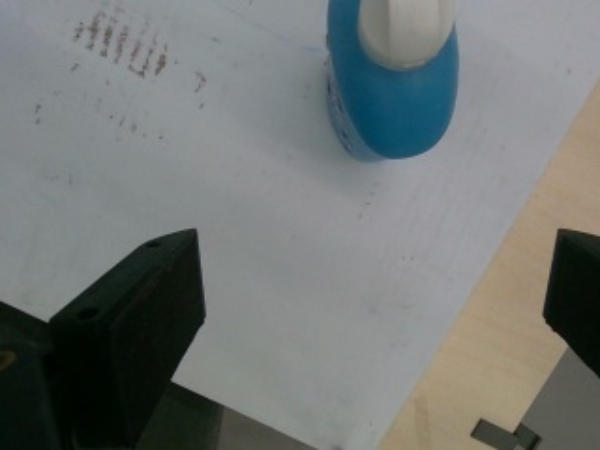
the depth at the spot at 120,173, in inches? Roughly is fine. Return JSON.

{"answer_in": 13}

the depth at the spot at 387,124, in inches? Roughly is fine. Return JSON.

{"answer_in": 7}

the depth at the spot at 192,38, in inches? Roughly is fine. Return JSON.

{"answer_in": 13}

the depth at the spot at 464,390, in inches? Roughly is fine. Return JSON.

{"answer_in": 14}

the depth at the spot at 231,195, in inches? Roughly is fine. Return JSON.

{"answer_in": 13}

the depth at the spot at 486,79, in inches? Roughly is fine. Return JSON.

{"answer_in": 12}

